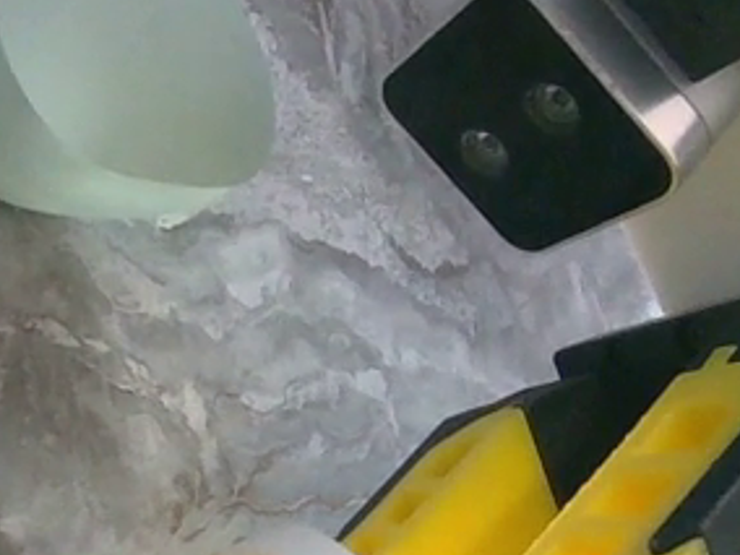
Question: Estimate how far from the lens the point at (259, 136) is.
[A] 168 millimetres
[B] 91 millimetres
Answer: A

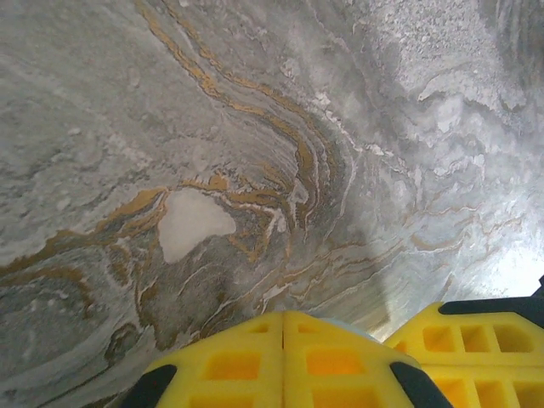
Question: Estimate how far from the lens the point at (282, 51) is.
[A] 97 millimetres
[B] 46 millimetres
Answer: A

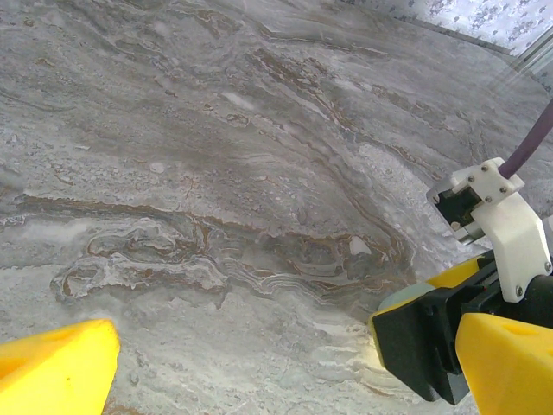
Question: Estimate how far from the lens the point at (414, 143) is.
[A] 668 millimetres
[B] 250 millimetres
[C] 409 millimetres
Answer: C

